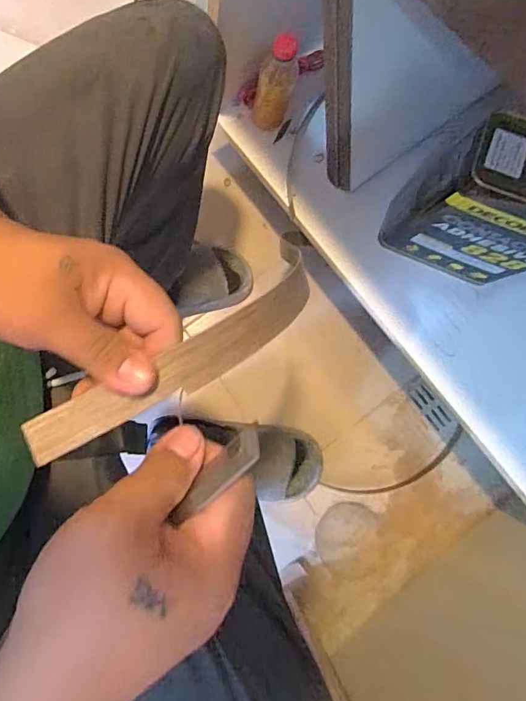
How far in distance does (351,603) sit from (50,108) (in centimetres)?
83.3

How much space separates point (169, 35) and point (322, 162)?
39.7cm

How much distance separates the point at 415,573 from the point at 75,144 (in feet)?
2.60

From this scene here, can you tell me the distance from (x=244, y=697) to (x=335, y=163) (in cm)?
59.6

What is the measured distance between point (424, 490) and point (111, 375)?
751 millimetres

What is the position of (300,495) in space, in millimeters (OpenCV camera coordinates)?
(44, 213, 817)

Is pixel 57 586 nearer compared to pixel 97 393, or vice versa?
pixel 57 586

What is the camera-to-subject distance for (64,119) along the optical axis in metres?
0.33

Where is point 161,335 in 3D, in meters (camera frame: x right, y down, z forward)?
(-0.055, -0.011, 0.235)

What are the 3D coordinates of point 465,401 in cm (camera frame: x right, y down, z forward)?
(26.2, 5.2, 71.8)

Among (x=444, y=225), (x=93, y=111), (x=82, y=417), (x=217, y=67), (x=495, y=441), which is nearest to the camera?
(x=82, y=417)

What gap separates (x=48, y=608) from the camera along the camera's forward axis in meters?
0.18

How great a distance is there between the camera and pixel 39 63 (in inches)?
13.16

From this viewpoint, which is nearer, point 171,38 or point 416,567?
point 171,38

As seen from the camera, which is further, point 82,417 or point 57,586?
point 82,417

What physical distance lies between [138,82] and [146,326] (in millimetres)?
231

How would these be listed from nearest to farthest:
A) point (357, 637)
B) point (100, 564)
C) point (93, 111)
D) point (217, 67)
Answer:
1. point (100, 564)
2. point (93, 111)
3. point (217, 67)
4. point (357, 637)

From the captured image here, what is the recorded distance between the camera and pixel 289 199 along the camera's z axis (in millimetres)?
686

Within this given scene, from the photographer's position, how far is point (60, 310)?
0.20m

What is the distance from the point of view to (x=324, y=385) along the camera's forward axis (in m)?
0.86

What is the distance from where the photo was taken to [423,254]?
2.195 feet

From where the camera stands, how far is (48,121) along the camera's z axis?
1.063 ft

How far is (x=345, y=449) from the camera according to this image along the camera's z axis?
33.54 inches
